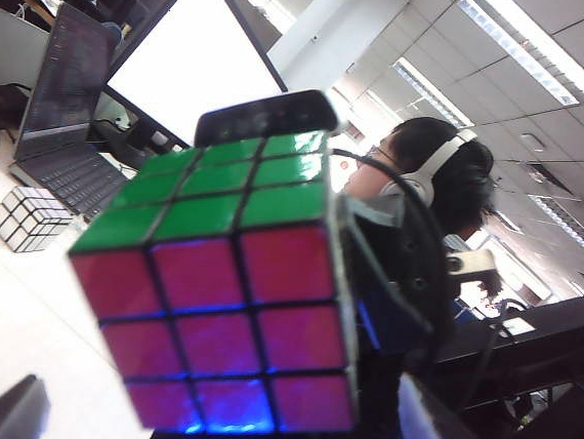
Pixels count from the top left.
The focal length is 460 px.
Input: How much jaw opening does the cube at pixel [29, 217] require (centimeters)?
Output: 7.7 cm
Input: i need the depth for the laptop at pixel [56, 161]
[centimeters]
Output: 81.6 cm
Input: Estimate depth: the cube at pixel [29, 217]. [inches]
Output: 21.7 in
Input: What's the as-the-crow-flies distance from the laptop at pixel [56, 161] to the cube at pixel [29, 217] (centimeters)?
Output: 29.1 cm
